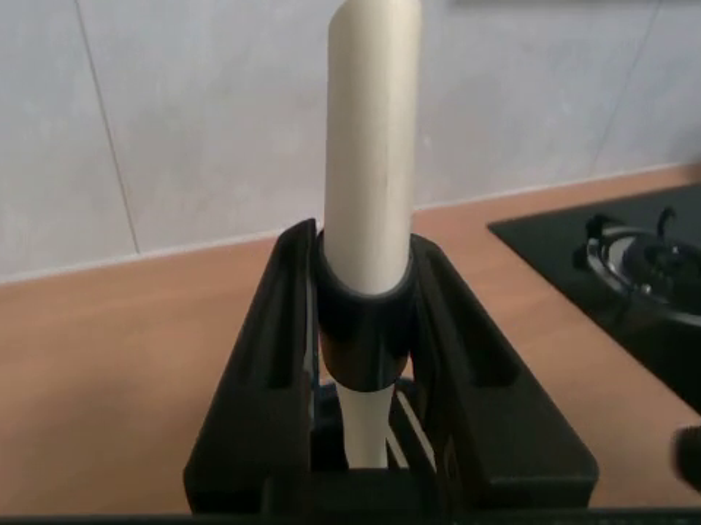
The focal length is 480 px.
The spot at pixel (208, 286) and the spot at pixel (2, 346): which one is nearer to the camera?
The spot at pixel (2, 346)
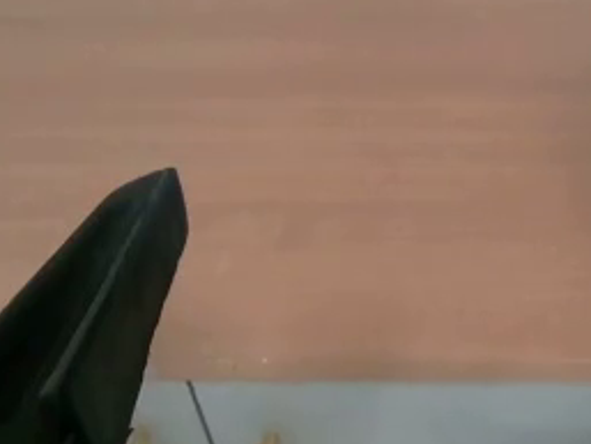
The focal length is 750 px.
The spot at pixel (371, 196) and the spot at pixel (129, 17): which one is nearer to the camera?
The spot at pixel (371, 196)
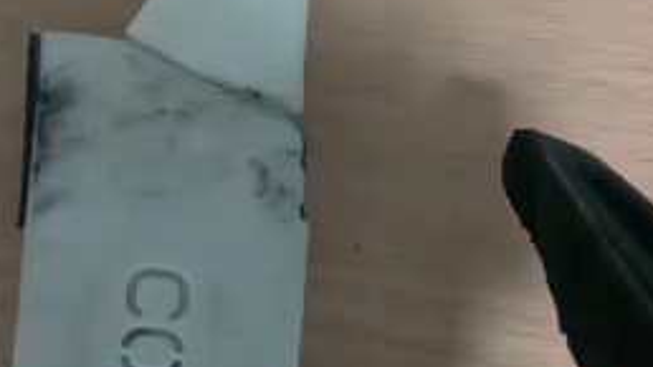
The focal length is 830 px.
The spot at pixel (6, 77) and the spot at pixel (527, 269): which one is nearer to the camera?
The spot at pixel (6, 77)
